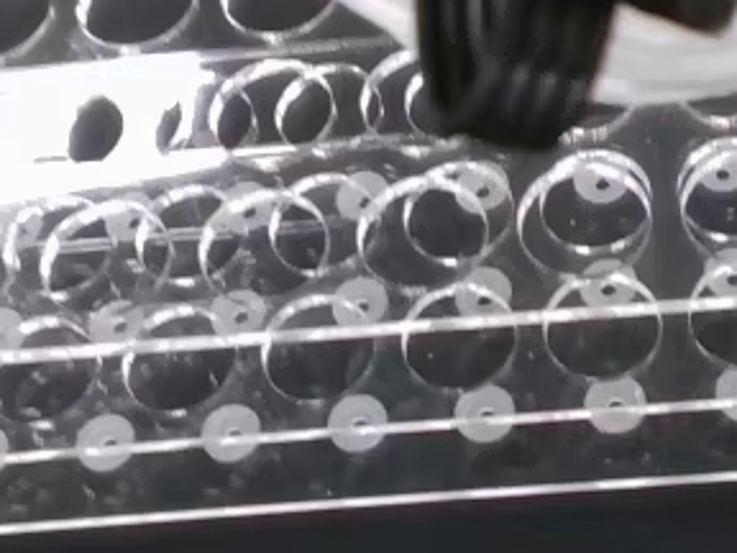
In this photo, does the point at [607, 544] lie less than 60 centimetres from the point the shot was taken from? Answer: yes
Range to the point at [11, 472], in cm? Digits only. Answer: 30.1
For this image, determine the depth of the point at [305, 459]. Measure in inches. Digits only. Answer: 11.4
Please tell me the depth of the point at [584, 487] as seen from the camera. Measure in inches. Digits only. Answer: 10.9
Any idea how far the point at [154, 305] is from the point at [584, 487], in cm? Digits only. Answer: 8.8
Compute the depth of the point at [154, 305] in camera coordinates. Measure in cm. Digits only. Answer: 29.9
